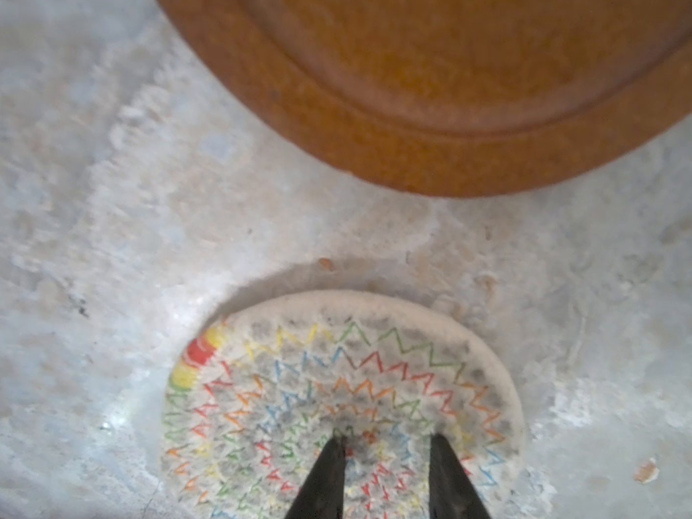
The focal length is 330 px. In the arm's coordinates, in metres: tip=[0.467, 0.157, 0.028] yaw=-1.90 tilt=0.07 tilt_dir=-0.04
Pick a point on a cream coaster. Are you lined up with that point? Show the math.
Cream coaster: pixel (343, 389)
Going straight down, the gripper lands at: (374, 458)
Offset right in the picture ≈ -0.008 m
Offset up in the picture ≈ 0.024 m
Picture right, in the arm's axes = (cos(yaw), sin(yaw)) = (cos(-1.90), sin(-1.90)) = (-0.323, -0.946)
Picture up, in the arm's axes = (-sin(yaw), cos(yaw)) = (0.946, -0.323)
Move = offset right × picture right + offset up × picture up = -0.008 × (-0.323, -0.946) + 0.024 × (0.946, -0.323) = (0.025, 0.000) m
Target = tip + move = (0.467, 0.157) + (0.025, 0.000) = (0.492, 0.157) m
Length of the move = √(0.025² + 0.000²) = 0.025 m
Lined up (within 0.02 m)? 0.025 ≥ 0.02, so no
